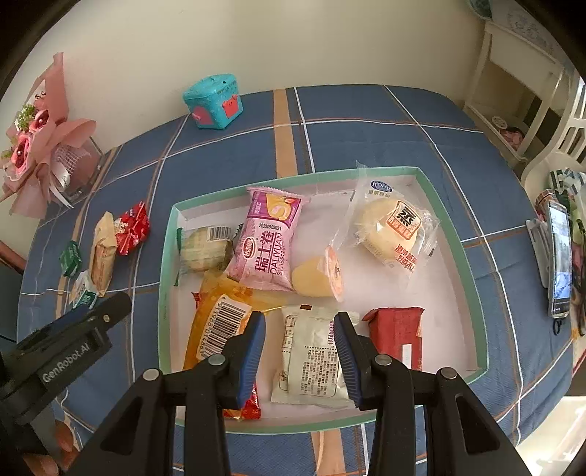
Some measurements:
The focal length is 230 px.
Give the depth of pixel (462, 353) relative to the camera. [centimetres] 15.8 centimetres.
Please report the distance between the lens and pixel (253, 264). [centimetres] 17.9 centimetres.
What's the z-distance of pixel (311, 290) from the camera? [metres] 0.174 metres.
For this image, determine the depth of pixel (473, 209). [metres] 0.221 metres.
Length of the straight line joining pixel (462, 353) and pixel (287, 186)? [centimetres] 24.8 centimetres.
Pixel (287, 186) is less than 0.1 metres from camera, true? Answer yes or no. No.
